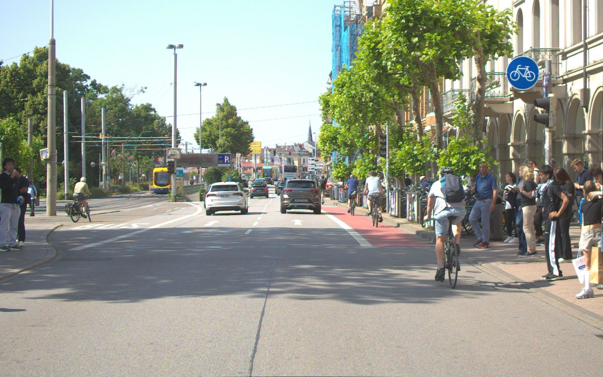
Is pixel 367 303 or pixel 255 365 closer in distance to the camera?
pixel 255 365

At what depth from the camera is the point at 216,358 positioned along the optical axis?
8.91 meters

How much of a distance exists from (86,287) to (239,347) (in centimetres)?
573

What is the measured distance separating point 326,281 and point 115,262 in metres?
4.54

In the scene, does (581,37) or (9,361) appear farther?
(581,37)

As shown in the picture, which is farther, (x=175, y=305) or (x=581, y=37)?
(x=581, y=37)

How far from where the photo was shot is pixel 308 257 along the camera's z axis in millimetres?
20096

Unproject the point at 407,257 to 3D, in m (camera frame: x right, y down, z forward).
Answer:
(2.06, 1.38, 20.57)

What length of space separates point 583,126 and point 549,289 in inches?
752

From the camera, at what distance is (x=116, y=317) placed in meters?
11.5

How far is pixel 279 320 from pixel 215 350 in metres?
2.01

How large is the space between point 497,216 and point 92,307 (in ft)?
41.5

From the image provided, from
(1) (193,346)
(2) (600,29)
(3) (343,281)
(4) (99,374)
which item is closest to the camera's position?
(4) (99,374)

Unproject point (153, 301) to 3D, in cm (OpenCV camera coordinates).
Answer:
(-175, 139, 1291)

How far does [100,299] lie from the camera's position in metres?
13.2

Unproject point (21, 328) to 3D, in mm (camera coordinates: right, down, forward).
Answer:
(-2758, 1418, 10691)

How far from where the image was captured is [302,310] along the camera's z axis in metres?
12.2

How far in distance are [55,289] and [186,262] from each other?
4.83 m

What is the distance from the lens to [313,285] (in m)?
15.1

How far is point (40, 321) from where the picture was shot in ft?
37.3

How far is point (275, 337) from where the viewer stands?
33.4ft

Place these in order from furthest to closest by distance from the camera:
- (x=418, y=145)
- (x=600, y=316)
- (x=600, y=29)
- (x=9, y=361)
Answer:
(x=418, y=145)
(x=600, y=29)
(x=600, y=316)
(x=9, y=361)

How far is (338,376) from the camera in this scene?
8325 mm
